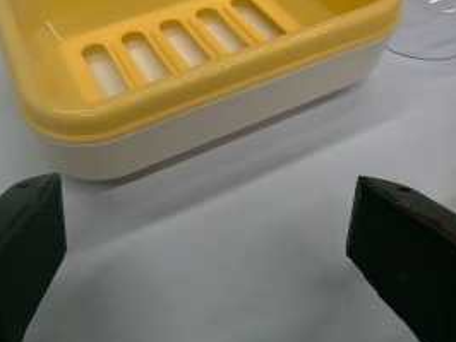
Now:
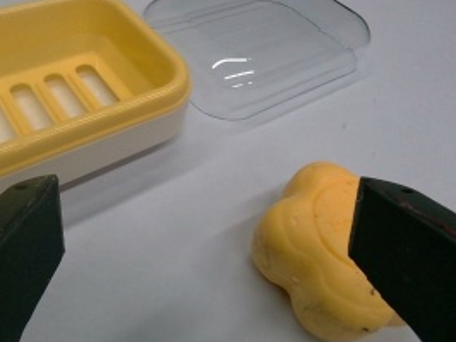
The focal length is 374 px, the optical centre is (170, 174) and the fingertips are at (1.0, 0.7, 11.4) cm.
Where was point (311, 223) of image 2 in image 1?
out of view
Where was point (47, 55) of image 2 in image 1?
out of view
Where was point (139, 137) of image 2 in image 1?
[322, 78]
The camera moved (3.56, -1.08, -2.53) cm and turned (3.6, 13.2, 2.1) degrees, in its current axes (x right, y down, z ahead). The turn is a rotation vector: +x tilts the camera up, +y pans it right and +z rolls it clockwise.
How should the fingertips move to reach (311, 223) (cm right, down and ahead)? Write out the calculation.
Same point in image 1: out of view, so can't triangulate
Depth by eye ≈ 12.4 cm
Right of the camera = (x − centre x) × depth / focal length = (311 − 170) × 12.4 / 374 = 4.7 cm
Down from the camera = (y − centre y) × depth / focal length = (223 − 174) × 12.4 / 374 = 1.6 cm
From the fingertips = (right, down, depth) − fingertips = (4.7, 1.6, 12.4) − (1.0, 0.7, 11.4) = (3.7, 0.9, 1.0) cm
Between the fingers? maybe
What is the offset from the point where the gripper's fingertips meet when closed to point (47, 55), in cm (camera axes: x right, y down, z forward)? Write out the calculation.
Same point in image 1: out of view, so can't triangulate
Depth by eye ≈ 19.5 cm
Right of the camera = (x − centre x) × depth / focal length = (47 − 170) × 19.5 / 374 = -6.4 cm
Down from the camera = (y − centre y) × depth / focal length = (55 − 174) × 19.5 / 374 = -6.2 cm
From the fingertips = (right, down, depth) − fingertips = (-6.4, -6.2, 19.5) − (1.0, 0.7, 11.4) = (-7.4, -6.9, 8.1) cm
Between the fingers? no
